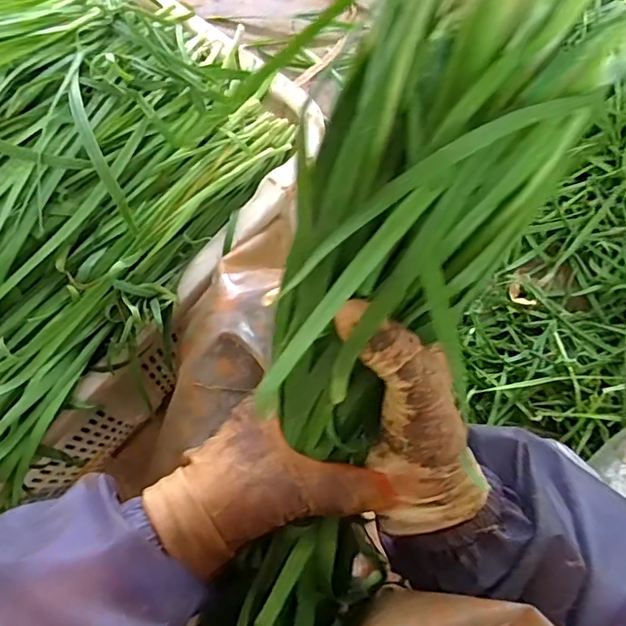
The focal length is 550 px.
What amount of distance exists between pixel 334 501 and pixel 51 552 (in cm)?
13.9

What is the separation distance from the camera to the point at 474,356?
0.843 metres

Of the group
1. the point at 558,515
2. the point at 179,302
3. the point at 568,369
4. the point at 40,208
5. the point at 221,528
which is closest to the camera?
the point at 221,528

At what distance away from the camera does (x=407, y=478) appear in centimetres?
28.9

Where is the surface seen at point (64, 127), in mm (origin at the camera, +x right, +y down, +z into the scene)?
(-217, -162, 460)

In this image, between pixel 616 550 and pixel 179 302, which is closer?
pixel 616 550

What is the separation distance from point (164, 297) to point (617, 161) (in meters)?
0.777

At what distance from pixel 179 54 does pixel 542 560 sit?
19.54 inches

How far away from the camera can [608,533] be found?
1.055 feet

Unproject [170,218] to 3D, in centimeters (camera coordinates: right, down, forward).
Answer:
(-12.5, -8.3, 47.1)

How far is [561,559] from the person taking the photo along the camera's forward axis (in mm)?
284

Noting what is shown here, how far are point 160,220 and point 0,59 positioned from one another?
8.29 inches

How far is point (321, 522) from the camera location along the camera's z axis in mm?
295

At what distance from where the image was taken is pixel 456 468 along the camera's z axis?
28.6 centimetres

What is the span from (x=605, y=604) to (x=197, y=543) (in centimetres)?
21.1

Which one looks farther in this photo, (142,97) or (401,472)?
(142,97)

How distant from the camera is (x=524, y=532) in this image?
292 millimetres

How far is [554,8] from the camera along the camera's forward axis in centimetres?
23.8

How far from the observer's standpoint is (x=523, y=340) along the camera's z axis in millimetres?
868

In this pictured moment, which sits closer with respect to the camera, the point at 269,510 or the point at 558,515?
the point at 269,510

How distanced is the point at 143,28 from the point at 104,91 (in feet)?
0.303

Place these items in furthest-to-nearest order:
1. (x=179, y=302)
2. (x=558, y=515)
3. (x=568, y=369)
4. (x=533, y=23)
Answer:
(x=568, y=369) > (x=179, y=302) > (x=558, y=515) > (x=533, y=23)

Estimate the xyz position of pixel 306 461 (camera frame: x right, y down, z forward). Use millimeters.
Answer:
(-4, 78, 290)
